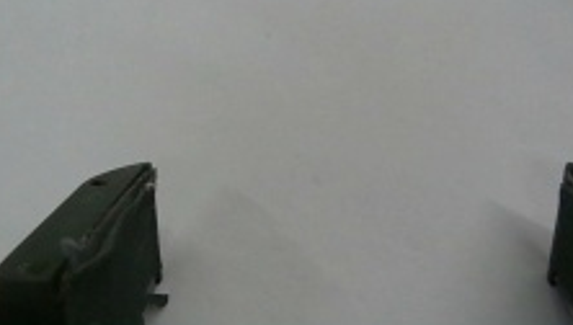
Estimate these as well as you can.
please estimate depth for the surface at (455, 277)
4.3 inches
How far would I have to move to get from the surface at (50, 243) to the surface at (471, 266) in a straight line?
3.0 inches
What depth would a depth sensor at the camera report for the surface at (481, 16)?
5.4 inches
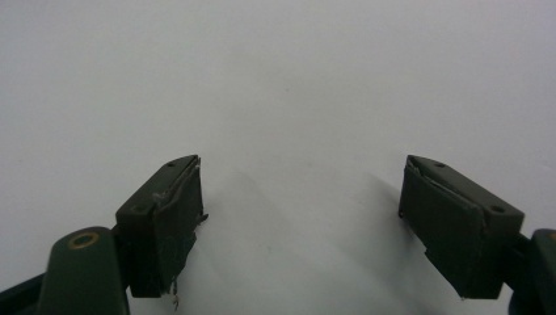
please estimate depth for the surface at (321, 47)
5.9 inches
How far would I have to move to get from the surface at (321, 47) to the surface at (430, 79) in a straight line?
2.2 inches
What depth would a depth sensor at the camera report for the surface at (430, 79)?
5.6 inches
